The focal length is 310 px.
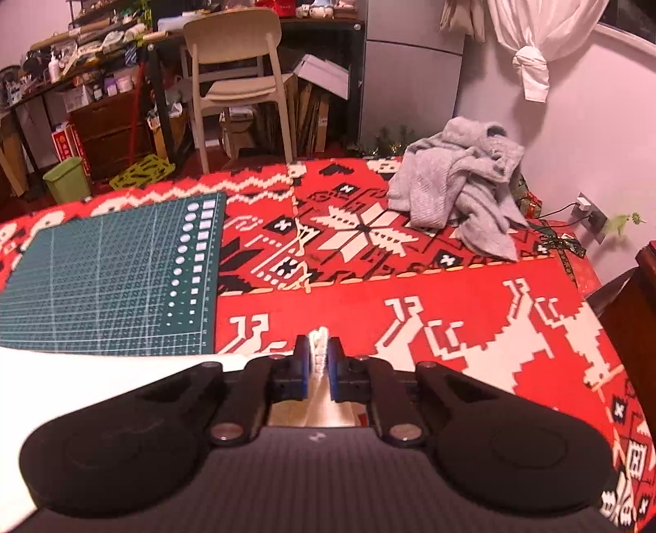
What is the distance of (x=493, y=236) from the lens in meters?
0.248

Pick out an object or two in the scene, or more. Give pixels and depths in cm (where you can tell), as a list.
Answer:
- wall socket [593, 211]
- crumpled grey sweater [459, 189]: 25.3 cm
- pale chair [241, 82]: 103.8 cm

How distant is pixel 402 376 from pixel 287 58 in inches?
59.79

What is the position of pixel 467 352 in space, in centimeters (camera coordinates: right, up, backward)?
(10.4, -5.8, -18.6)

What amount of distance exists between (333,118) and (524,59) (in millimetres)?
997

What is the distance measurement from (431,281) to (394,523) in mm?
218

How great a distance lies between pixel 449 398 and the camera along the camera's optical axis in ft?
0.208

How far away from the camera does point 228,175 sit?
361 millimetres

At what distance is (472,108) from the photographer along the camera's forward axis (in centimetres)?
121.5

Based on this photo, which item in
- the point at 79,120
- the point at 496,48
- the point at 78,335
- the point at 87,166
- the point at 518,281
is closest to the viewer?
the point at 78,335

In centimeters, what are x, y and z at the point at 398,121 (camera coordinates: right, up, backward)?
(39.9, 71.4, -131.2)

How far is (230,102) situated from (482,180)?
1.000 m

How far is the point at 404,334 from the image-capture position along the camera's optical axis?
0.200 m

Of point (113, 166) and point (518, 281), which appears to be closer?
point (518, 281)

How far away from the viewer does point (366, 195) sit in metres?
0.321

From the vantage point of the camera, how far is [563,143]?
0.755 meters

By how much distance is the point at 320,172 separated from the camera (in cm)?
35.9

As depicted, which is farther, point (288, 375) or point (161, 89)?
point (161, 89)
